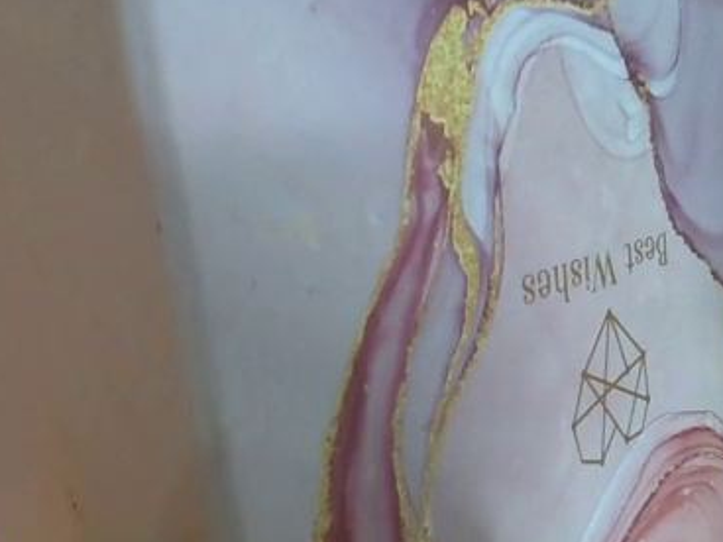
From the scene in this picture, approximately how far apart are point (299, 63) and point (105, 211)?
0.021 meters

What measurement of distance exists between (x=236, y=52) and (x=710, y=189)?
104mm

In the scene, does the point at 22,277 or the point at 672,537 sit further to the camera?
the point at 672,537

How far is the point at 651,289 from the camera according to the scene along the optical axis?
4.84 inches

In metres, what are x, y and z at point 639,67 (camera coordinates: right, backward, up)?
(0.041, -0.119, 0.030)

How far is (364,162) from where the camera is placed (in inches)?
2.95

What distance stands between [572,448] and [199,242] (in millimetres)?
66

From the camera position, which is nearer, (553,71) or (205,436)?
(205,436)

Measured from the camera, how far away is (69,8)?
0.203ft

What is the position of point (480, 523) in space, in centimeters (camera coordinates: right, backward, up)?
(1.4, -8.9, -3.0)

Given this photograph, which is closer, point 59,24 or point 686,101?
point 59,24

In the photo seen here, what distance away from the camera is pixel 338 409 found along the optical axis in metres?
0.072

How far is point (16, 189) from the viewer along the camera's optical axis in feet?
0.251

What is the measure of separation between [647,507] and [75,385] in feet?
0.299

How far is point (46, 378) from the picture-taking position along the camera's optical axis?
81 mm

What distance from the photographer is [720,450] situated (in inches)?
5.62

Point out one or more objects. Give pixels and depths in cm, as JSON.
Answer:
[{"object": "box", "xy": [268, 220], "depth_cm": 6.6}]

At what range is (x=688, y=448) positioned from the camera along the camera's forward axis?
0.437 feet
